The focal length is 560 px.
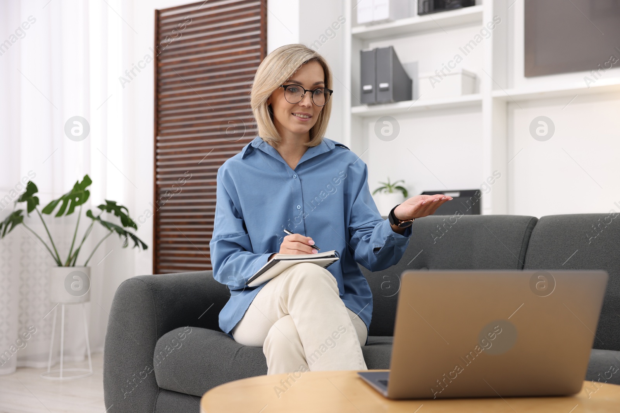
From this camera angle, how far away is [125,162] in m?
3.78

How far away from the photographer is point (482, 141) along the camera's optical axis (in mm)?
2975

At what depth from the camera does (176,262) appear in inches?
140

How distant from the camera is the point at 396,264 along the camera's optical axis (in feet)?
6.32

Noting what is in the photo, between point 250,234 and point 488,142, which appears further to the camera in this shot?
point 488,142

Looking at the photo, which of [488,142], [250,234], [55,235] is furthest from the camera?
[55,235]

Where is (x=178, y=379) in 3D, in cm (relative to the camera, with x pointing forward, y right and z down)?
(158, -37, 49)

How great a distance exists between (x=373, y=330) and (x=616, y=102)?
1779mm

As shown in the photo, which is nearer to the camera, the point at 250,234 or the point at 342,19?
the point at 250,234

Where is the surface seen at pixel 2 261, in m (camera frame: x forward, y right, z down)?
(3.10, -1.70, 0.30)

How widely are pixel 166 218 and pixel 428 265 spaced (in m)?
2.16

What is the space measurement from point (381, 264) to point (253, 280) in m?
0.38

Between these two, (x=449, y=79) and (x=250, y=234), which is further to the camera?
(x=449, y=79)

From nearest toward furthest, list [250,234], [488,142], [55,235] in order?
1. [250,234]
2. [488,142]
3. [55,235]

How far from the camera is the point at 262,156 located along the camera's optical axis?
5.89ft

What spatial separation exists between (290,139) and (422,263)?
0.62 meters

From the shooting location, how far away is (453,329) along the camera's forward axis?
2.45 feet

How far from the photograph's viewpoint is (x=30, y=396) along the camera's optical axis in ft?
8.62

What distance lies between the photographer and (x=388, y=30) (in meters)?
3.25

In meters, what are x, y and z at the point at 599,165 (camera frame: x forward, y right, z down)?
(2.78, 1.43, -0.20)

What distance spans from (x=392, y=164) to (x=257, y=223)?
5.88ft

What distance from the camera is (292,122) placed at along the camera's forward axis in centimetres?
175

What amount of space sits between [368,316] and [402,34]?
220 centimetres
